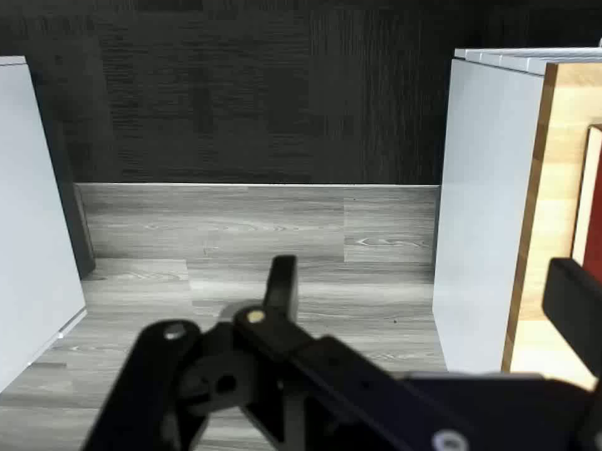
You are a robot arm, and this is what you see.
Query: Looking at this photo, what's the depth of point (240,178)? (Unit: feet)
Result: About 4.9 feet
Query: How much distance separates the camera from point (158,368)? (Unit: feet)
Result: About 0.3 feet
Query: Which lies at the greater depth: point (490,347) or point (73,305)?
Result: Point (73,305)
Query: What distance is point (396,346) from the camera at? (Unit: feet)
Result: About 5.4 feet
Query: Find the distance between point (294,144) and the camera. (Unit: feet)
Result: About 4.7 feet
